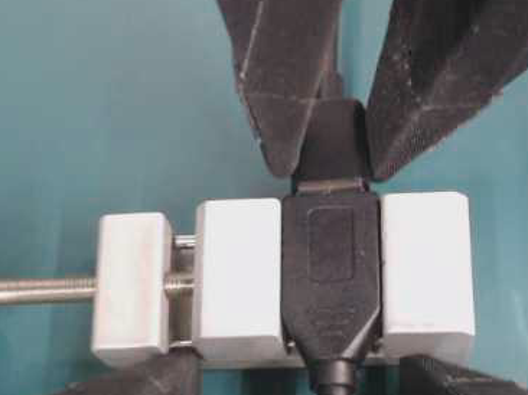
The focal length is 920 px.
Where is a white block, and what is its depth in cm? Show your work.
Pixel: (429, 302)
Edges: (383, 278), (471, 277)
Span in pixels = √((471 - 383)² + (278 - 277)²) = 88 px
Real span ≈ 1.4 cm
Distance = focal length × real span / span in pixels = 920 × 1.4 / 88 = 14.6 cm
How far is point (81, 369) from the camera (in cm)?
17.3
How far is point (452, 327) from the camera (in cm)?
14.0
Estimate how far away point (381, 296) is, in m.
0.14
